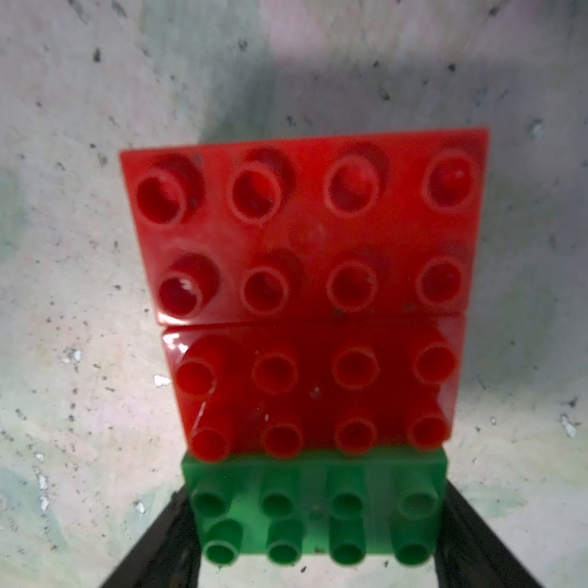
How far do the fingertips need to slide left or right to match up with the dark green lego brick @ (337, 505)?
The lateral move that lines the hand up with the dark green lego brick @ (337, 505) is 6mm to the right.
